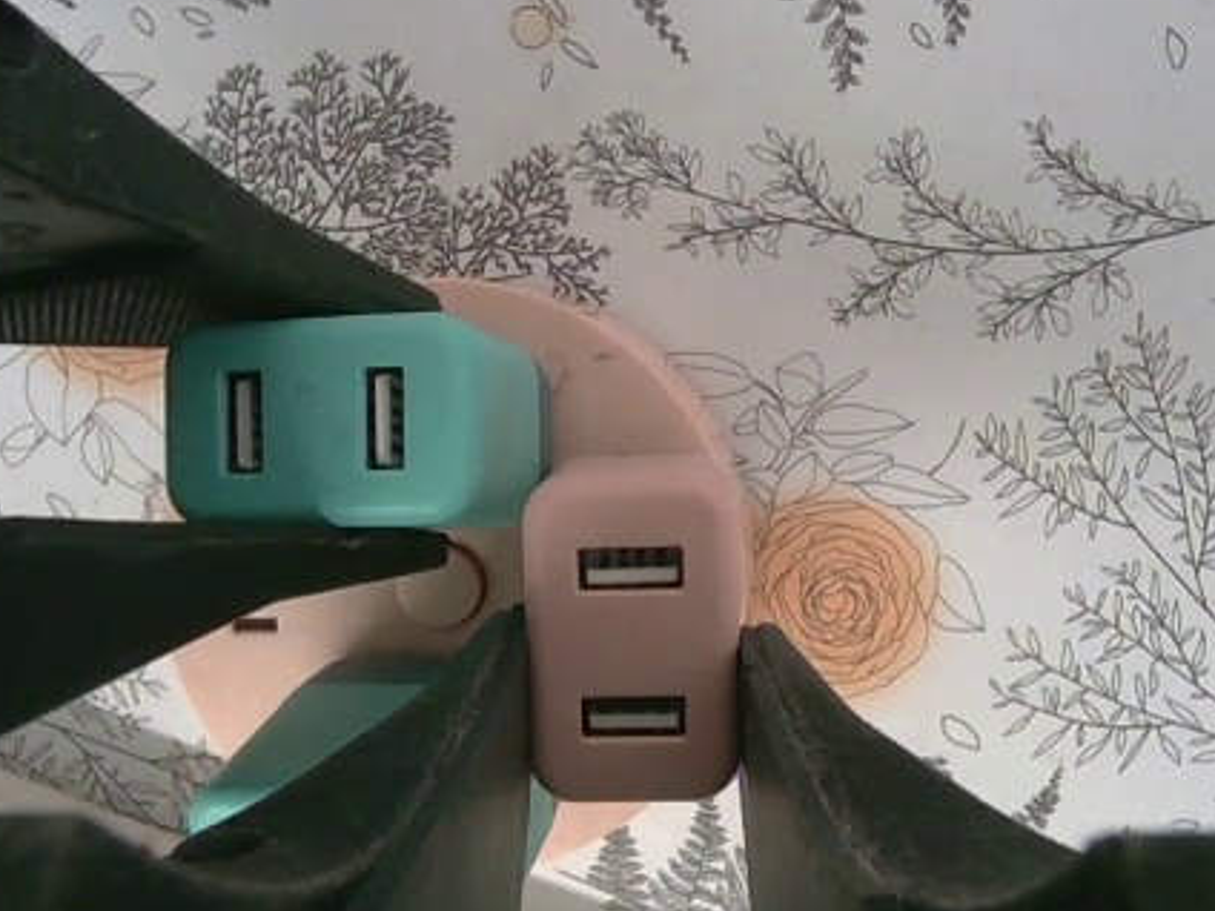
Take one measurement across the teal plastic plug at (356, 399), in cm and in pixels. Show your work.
Real span ≈ 2.5 cm
Opposite edges: (356, 316), (356, 525)
Span in the image = 525 - 316 = 209 px
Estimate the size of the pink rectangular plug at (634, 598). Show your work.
Real span ≈ 4.1 cm
Opposite edges: (634, 456), (634, 800)
Span in the image = 800 - 456 = 344 px
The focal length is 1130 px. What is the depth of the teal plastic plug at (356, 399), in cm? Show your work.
Distance from the camera = focal length × real span / span in the image = 1130 × 2.5 / 209 = 13.5 cm
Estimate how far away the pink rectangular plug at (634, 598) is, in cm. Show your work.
Distance from the camera = focal length × real span / span in the image = 1130 × 4.1 / 344 = 13.5 cm
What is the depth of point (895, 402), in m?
0.205
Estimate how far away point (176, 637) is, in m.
0.114
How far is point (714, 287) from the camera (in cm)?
20.4
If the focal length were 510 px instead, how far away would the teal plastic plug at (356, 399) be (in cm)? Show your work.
Distance from the camera = focal length × real span / span in the image = 510 × 2.5 / 209 = 6.1 cm
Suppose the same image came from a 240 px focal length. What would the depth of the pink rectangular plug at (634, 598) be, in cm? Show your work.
Distance from the camera = focal length × real span / span in the image = 240 × 4.1 / 344 = 2.9 cm
